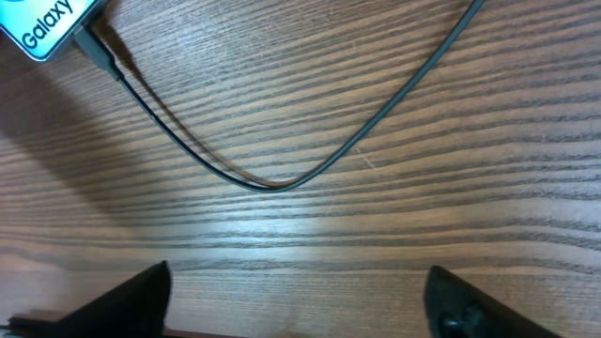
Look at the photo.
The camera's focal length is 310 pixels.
Q1. The phone seen at x=38, y=22 — how far ahead of the fingertips along the approach axis? Give it in cm. Number only.
A1. 13.7

Q2. Which way should I jog the tool to line it up with the phone seen at x=38, y=22, left or right?
A2. left

